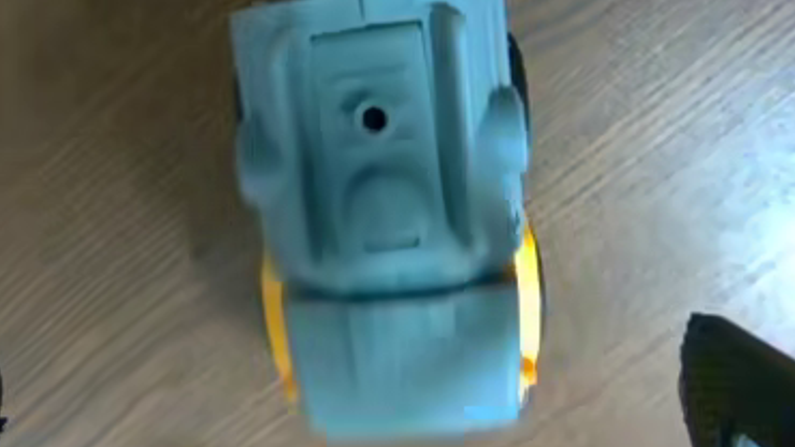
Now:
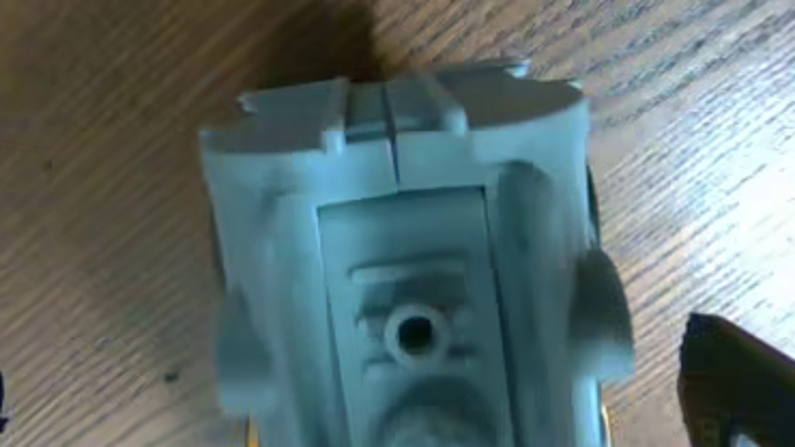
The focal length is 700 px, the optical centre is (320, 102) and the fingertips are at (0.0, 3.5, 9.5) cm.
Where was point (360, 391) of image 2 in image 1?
[338, 163]
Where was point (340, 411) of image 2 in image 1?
[324, 179]
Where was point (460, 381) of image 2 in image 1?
[405, 153]
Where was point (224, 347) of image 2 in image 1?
[246, 154]
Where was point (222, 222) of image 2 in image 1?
[242, 64]
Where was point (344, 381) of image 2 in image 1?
[328, 157]
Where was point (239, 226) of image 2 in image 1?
[257, 59]
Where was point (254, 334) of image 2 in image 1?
[266, 138]
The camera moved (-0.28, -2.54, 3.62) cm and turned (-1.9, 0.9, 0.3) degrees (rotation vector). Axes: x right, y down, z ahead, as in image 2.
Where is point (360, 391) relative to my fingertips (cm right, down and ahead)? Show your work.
In image 1: (338, 163)
Lens distortion: small
Corrected for the turn = (338, 163) rotated by (1.9, -0.9, -0.3) degrees = (327, 140)
Shift in y = 140 - 391 = -251 px
Pixels from centre = 140 - 102 = 38 px
Depth = (focal length * move down - pixels from centre * move ahead) / shift = (700 * (-2.54) - 38 * 3.62) / (-251) = (-1778 - 137.56) / (-251) = -1915.56 / (-251) = 7.6 cm
Right of the camera = (x - centre x) * depth / focal length = (360 - 320) * 7.6 / 700 = 0.4 cm
Down from the camera = (y - centre y) * depth / focal length = (391 - 102) * 7.6 / 700 = 3.1 cm
Offset = (right, down, depth) - fingertips = (0.4, 3.1, 7.6) - (0.0, 3.5, 9.5) = (0.4, -0.4, -1.9) cm
If I closed now, would that point be between the fingertips? maybe
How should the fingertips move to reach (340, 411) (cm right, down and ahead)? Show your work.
In image 1: (324, 179)
Lens distortion: small
Corrected for the turn = (324, 179) rotated by (1.9, -0.9, -0.3) degrees = (313, 156)
Shift in y = 156 - 411 = -255 px
Pixels from centre = 156 - 102 = 54 px
Depth = (focal length * move down - pixels from centre * move ahead) / shift = (700 * (-2.54) - 54 * 3.62) / (-255) = (-1778 - 195.48) / (-255) = -1973.48 / (-255) = 7.7 cm
Right of the camera = (x - centre x) * depth / focal length = (340 - 320) * 7.7 / 700 = 0.2 cm
Down from the camera = (y - centre y) * depth / focal length = (411 - 102) * 7.7 / 700 = 3.4 cm
Offset = (right, down, depth) - fingertips = (0.2, 3.4, 7.7) - (0.0, 3.5, 9.5) = (0.2, -0.1, -1.8) cm
If I closed now, would that point be between the fingertips? yes
